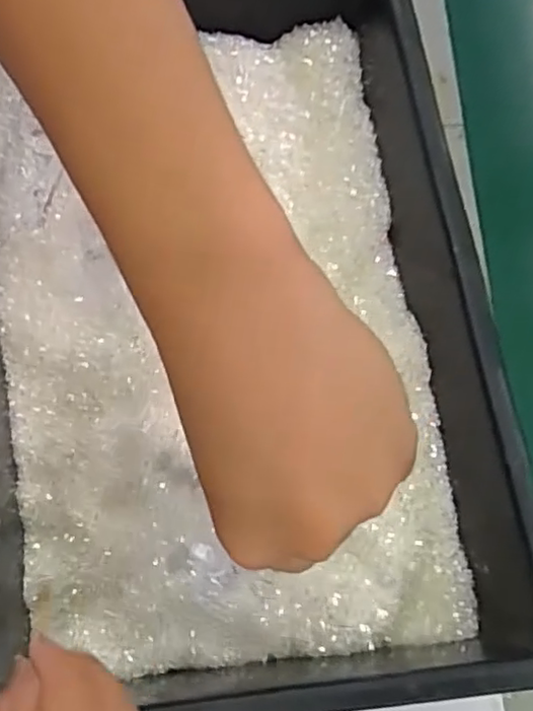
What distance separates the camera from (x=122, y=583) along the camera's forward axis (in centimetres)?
33.4

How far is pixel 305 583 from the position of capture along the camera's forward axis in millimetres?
335

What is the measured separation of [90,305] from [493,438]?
23.3 centimetres

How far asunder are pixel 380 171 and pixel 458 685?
0.969 feet

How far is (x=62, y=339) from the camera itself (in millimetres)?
363

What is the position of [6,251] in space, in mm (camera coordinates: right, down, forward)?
(-151, -58, 359)

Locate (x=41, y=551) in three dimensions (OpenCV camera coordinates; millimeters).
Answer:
(-128, 112, 335)

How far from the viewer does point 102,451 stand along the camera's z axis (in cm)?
34.5

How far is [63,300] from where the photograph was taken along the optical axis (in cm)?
37.3

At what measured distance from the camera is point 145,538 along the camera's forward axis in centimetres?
34.2

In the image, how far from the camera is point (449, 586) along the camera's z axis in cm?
34.8

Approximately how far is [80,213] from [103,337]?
0.251 ft

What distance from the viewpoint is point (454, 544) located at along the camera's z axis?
0.358m

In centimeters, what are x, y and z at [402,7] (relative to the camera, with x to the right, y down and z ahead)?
(7.0, -18.6, 39.5)

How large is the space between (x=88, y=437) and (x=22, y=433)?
47 mm

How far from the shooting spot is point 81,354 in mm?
366
